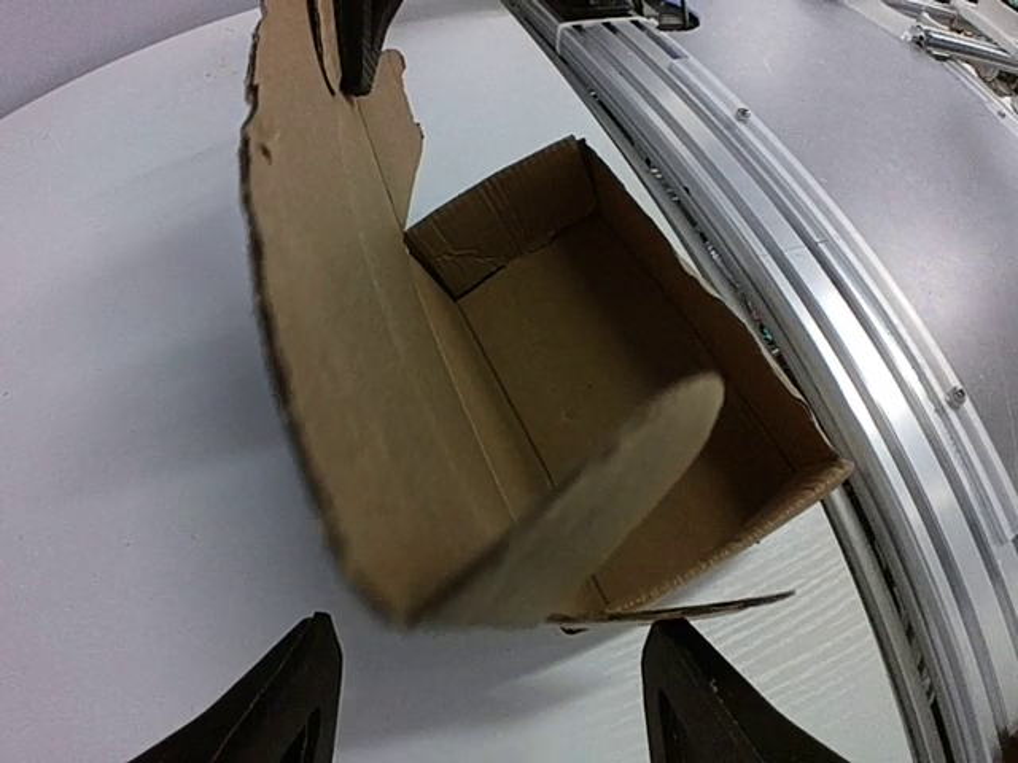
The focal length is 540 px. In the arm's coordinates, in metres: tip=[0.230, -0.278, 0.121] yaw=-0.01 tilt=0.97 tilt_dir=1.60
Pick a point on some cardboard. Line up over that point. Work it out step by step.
Cardboard: pixel (525, 445)
Where the gripper would land: (507, 656)
Gap right in the picture: about 0.008 m
Gap up in the picture: about 0.088 m
Picture right, in the arm's axes = (cos(yaw), sin(yaw)) = (cos(-0.01), sin(-0.01)) = (1.000, -0.010)
Picture up, in the arm's axes = (-sin(yaw), cos(yaw)) = (0.010, 1.000)
Move = gap right * picture right + gap up * picture up = 0.008 * (1.000, -0.010) + 0.088 * (0.010, 1.000) = (0.009, 0.088) m
Goal = tip + move = (0.230, -0.278) + (0.009, 0.088) = (0.239, -0.190) m
Distance to move = sqrt(0.009^2 + 0.088^2) = 0.088 m
Lined up already (within 0.02 m)? 0.088 >= 0.02, so no
